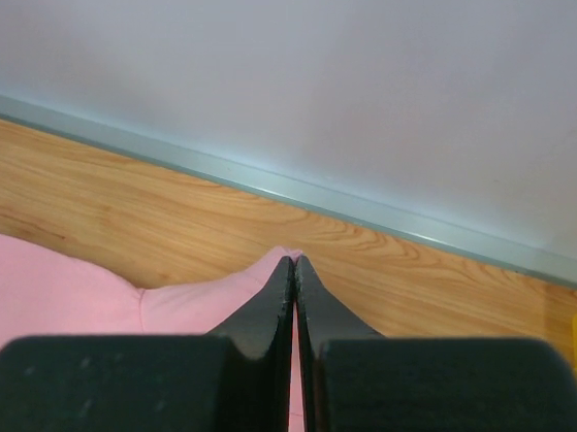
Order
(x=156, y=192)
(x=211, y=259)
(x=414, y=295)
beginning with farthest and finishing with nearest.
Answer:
(x=156, y=192) > (x=211, y=259) > (x=414, y=295)

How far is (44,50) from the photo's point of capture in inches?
13.46

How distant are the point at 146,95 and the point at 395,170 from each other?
0.729ft

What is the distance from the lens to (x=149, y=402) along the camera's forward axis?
0.101ft

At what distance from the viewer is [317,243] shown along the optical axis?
0.345 meters

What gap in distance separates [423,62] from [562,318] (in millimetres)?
233

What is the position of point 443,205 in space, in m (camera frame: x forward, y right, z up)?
(0.333, 0.130, 0.009)

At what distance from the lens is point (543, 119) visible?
0.230 meters

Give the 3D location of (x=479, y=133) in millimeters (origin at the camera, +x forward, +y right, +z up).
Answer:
(256, 124, 54)

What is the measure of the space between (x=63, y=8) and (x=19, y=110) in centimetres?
18.7

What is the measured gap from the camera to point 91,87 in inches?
14.40

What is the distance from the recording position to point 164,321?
12.13 inches

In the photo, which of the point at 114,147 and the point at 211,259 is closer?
the point at 211,259

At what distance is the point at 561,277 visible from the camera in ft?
1.075

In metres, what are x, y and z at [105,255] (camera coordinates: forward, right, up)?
(0.346, -0.157, -0.034)

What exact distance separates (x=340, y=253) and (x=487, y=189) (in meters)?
0.126

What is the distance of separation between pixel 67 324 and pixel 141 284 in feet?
0.207

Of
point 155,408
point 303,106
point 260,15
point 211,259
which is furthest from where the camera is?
point 211,259

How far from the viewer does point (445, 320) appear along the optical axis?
0.310 m

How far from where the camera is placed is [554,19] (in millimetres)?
183

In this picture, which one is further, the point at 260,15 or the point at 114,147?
the point at 114,147

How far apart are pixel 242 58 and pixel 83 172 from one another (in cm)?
21.4

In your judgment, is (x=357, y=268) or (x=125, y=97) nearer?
(x=357, y=268)
